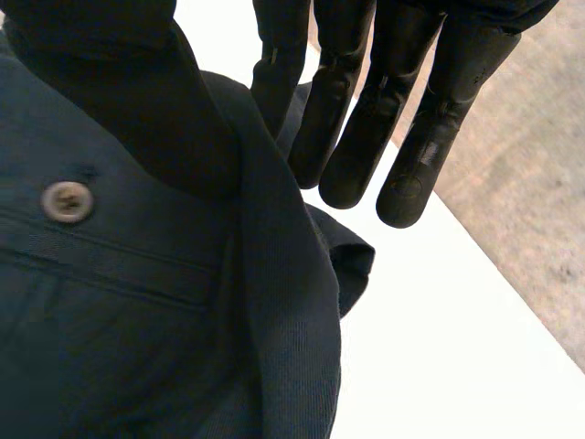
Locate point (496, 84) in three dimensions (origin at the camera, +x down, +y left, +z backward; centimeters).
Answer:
(-22.0, -34.6, -59.5)

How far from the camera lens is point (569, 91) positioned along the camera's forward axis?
0.528 m

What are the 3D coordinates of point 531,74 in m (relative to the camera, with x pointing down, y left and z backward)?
(-0.223, -0.381, -0.560)

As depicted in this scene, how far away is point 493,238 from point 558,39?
31.5cm

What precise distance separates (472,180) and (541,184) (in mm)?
103

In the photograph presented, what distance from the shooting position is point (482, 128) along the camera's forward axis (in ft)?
2.011

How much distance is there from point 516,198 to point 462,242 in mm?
112

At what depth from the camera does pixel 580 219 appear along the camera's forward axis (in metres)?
0.525

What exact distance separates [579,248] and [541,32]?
333 mm

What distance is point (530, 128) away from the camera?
22.21 inches

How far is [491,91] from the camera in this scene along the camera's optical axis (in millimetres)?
601

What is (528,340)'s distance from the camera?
514 millimetres

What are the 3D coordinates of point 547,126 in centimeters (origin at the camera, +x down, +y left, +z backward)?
(-13.8, -39.7, -54.9)

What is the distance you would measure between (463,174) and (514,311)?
241 mm

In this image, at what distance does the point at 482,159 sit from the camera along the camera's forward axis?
61.5 centimetres

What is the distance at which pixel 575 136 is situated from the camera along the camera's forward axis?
0.525 metres

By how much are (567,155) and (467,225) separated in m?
0.178

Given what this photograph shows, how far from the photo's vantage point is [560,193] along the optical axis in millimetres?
540
